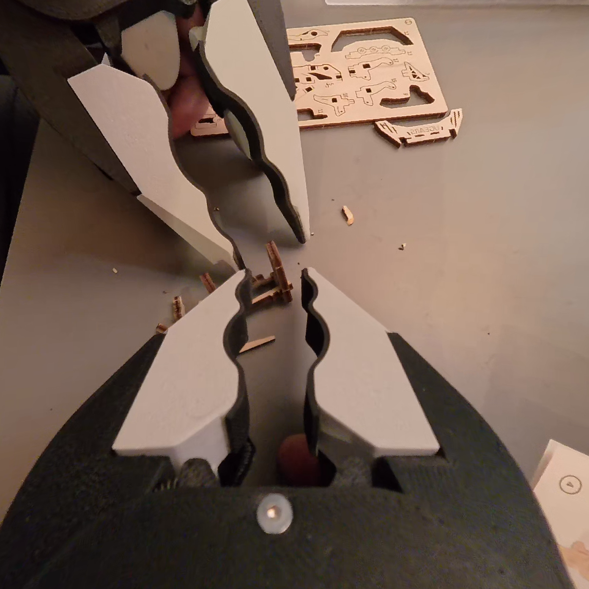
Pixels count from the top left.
(1) Is the surface at (169, 452) at a shallower depth than the surface at (300, 43)? Write 1 for yes and 0 for no.
Solution: 1
(2) Which sits in front relative to the camera, the surface at (72, 104) or the surface at (61, 484)? Reply in plain English.
Solution: Of the surface at (72, 104) and the surface at (61, 484), the shallower in depth is the surface at (61, 484).
(3) What is the distance between the surface at (61, 484) and the surface at (20, 356), measured point to point? A rough figure will do. Reply in plain English.
Solution: The vector from the surface at (61, 484) to the surface at (20, 356) has a length of 5 inches.
(4) Checking: how far is the surface at (20, 356) from my camera right now? A rough figure will do. Reply in plain English.
Solution: The surface at (20, 356) lies at roughly 6 inches from the camera.
